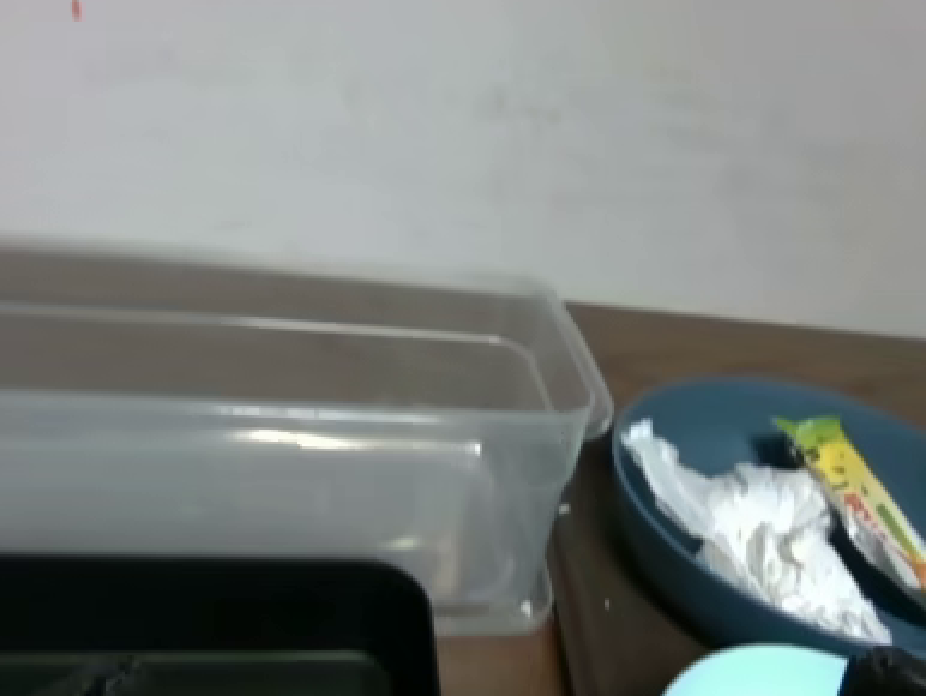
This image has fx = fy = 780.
A hand reaching in from which edge of the photo is less likely to knock the round blue plate at (711, 416), right or left?
Answer:
left
If this image were displayed mirrored, would the part of the round blue plate at (711, 416) show up on the left or right half?
Answer:
left
